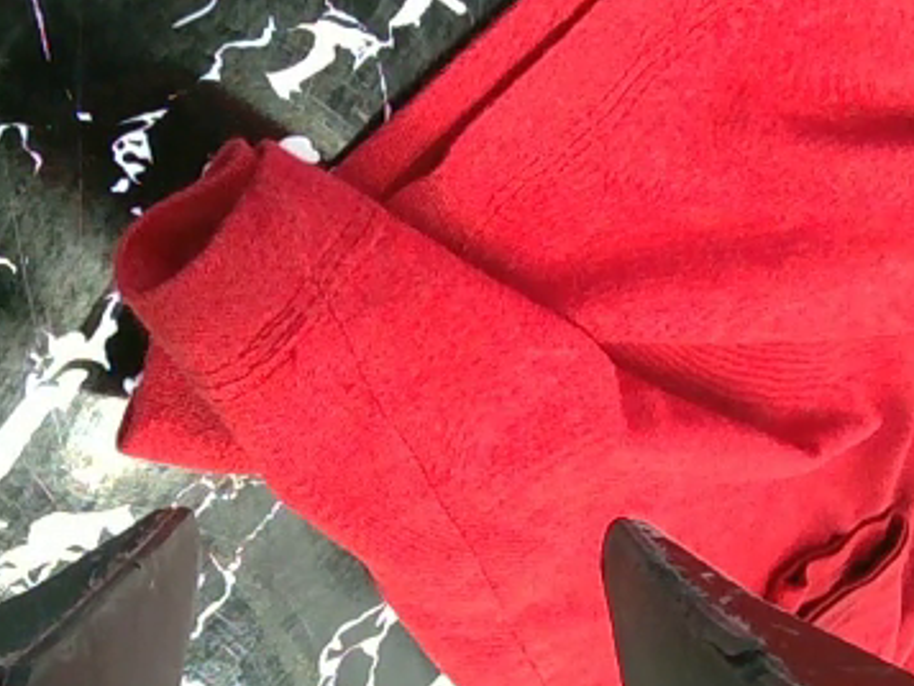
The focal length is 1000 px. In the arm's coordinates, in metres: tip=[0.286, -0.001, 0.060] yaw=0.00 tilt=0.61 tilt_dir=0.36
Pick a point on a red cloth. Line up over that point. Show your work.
Red cloth: at (777, 249)
Spot straight below the gripper: (310, 432)
Offset right in the image ≈ 0.117 m
Offset up in the image ≈ 0.000 m
Image right, in the arm's axes = (cos(yaw), sin(yaw)) = (cos(0.00), sin(0.00)) = (1.000, 0.000)
Image up, in the arm's axes = (-sin(yaw), cos(yaw)) = (0.000, 1.000)
Move = offset right × image right + offset up × image up = 0.117 × (1.000, 0.000) + 0.000 × (0.000, 1.000) = (0.117, 0.000) m
New position = tip + move = (0.286, -0.001) + (0.117, 0.000) = (0.403, -0.001) m
Length of the move = √(0.117² + 0.000²) = 0.117 m
Lined up before the move (within 0.02 m)? 0.117 ≥ 0.02, so no
